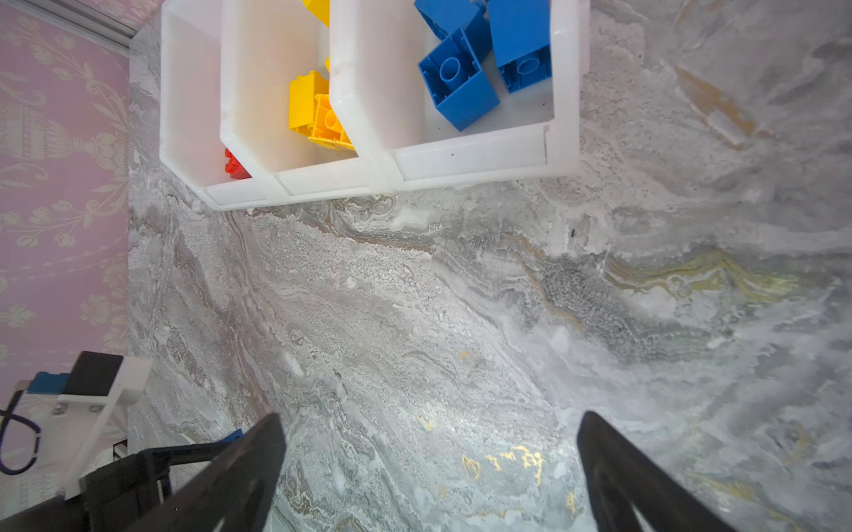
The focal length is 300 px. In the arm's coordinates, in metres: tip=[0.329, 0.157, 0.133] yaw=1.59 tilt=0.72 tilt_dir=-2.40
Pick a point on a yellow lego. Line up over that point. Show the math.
Yellow lego: pixel (309, 85)
Going straight down, the gripper lands at: (516, 349)
Error right in the image ≈ -0.155 m
Error up in the image ≈ 0.193 m
Image right, in the arm's axes = (cos(yaw), sin(yaw)) = (cos(1.59), sin(1.59)) = (-0.019, 1.000)
Image up, in the arm's axes = (-sin(yaw), cos(yaw)) = (-1.000, -0.019)
Move = error right × image right + error up × image up = -0.155 × (-0.019, 1.000) + 0.193 × (-1.000, -0.019) = (-0.190, -0.159) m
Goal = tip + move = (0.329, 0.157) + (-0.190, -0.159) = (0.139, -0.002) m
Distance to move = √((-0.190)² + (-0.159)²) = 0.248 m
Lined up already (within 0.02 m)? 0.248 ≥ 0.02, so no
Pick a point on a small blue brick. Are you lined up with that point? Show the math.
Small blue brick: pixel (463, 93)
Going straight down, the gripper lands at: (516, 349)
Error right in the image ≈ -0.016 m
Error up in the image ≈ 0.144 m
Image right, in the arm's axes = (cos(yaw), sin(yaw)) = (cos(1.59), sin(1.59)) = (-0.019, 1.000)
Image up, in the arm's axes = (-sin(yaw), cos(yaw)) = (-1.000, -0.019)
Move = error right × image right + error up × image up = -0.016 × (-0.019, 1.000) + 0.144 × (-1.000, -0.019) = (-0.144, -0.019) m
Goal = tip + move = (0.329, 0.157) + (-0.144, -0.019) = (0.185, 0.138) m
Distance to move = √((-0.144)² + (-0.019)²) = 0.145 m
Lined up (within 0.02 m)? 0.145 ≥ 0.02, so no
